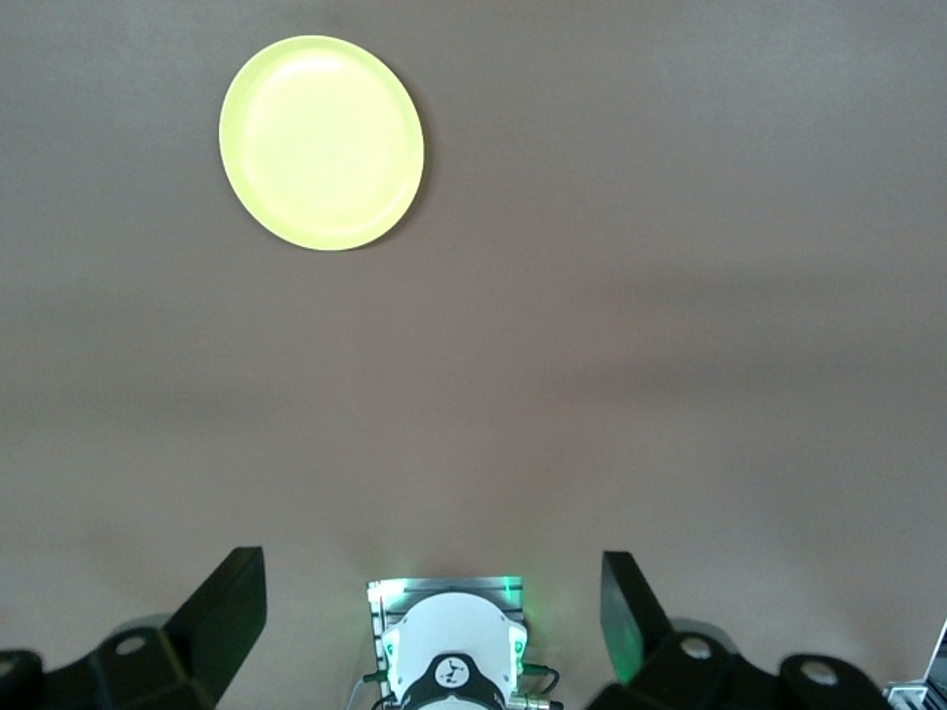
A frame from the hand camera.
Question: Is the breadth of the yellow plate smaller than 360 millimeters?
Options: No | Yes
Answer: Yes

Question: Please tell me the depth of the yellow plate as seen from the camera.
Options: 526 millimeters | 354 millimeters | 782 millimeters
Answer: 526 millimeters

